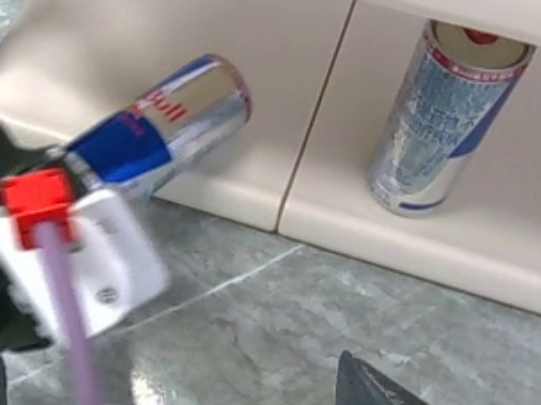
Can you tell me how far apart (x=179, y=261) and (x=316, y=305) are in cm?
9.3

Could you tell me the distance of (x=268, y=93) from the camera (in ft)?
1.626

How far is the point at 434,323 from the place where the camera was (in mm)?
446

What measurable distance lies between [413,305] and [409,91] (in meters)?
0.140

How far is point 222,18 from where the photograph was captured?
527 millimetres

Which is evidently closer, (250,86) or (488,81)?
(488,81)

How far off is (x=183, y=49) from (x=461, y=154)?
0.215 metres

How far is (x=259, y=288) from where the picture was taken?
0.448 m

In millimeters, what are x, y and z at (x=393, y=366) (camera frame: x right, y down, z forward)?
(75, 100, 429)

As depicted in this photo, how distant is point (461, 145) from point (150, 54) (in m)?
0.230

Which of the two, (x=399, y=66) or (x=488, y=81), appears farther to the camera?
(x=399, y=66)

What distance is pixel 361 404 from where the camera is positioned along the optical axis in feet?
0.400

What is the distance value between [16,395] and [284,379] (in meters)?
0.162

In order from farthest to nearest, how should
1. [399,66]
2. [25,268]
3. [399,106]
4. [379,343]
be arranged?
[399,66]
[379,343]
[399,106]
[25,268]

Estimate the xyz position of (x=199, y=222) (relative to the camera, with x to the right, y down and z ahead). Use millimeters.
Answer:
(-48, 14, 468)

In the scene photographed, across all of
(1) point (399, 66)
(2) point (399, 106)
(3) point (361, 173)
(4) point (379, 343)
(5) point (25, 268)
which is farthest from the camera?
(1) point (399, 66)

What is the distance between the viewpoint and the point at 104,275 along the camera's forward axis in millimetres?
227

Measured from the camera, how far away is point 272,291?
44.8 centimetres

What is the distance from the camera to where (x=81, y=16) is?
517 millimetres

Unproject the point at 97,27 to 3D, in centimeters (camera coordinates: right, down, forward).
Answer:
(-12.6, -12.6, 51.3)

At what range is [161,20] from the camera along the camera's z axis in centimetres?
52.1

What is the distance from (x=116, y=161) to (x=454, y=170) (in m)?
0.191

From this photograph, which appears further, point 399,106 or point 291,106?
point 291,106
